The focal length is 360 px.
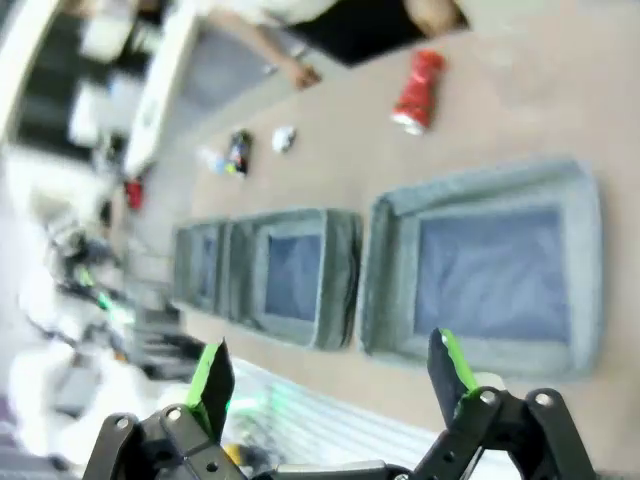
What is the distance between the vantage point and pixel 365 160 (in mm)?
590

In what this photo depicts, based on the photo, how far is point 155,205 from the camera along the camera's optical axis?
14.226ft

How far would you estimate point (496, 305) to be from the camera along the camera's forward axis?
1.276 ft

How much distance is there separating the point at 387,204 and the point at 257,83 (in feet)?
8.38

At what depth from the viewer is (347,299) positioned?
0.55 metres

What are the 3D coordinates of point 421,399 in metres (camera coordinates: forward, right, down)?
(0.452, 0.139, 0.203)

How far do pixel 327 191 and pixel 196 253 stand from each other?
0.53m

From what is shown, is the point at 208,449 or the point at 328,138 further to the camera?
the point at 328,138

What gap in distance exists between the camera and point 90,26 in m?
4.06

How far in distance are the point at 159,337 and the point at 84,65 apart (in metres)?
5.23

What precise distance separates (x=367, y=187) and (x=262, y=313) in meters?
0.34

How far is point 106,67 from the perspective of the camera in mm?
4995

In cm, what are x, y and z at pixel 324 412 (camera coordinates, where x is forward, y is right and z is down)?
(78.2, 1.4, 37.5)

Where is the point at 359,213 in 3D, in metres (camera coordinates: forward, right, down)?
(0.583, 0.066, -0.057)

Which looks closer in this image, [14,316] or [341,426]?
[341,426]

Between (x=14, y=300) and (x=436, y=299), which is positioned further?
(x=14, y=300)

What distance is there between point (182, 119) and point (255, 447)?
387.0cm

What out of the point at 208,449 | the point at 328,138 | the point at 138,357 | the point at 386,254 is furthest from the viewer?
the point at 138,357

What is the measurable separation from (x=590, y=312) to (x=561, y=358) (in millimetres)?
97

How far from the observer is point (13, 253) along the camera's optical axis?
13.783ft

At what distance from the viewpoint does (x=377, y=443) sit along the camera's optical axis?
2.171 ft

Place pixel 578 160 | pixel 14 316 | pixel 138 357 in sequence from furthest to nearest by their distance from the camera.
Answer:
pixel 14 316, pixel 138 357, pixel 578 160

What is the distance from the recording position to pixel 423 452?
586mm
